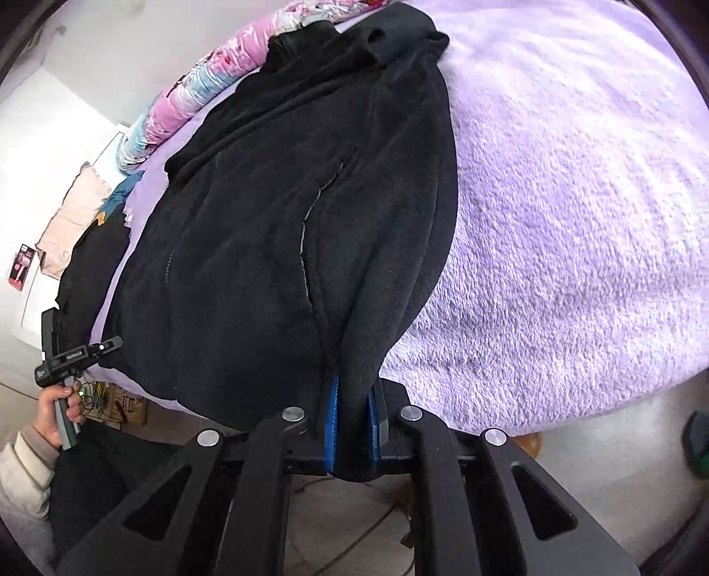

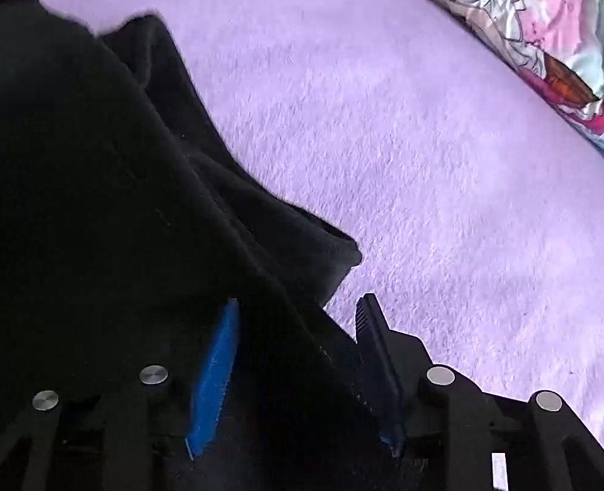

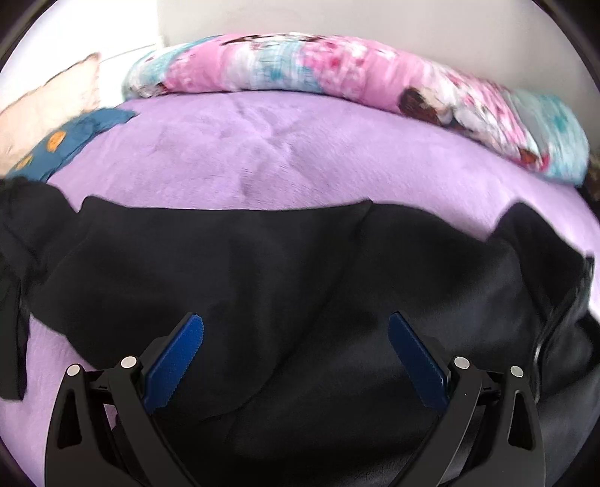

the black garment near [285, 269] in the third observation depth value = 17.2 cm
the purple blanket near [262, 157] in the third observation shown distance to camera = 32.2 cm
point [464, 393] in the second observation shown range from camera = 7.1 cm
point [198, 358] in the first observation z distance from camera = 19.0 cm
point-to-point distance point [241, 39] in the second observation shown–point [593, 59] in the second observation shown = 48.0 cm
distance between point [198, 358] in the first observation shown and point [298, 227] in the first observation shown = 12.8 cm
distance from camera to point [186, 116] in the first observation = 89.0 cm
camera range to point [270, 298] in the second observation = 13.4 cm
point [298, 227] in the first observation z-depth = 18.5 cm
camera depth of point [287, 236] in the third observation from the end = 18.6 cm
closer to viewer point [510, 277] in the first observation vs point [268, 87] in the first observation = Point [510, 277] in the first observation
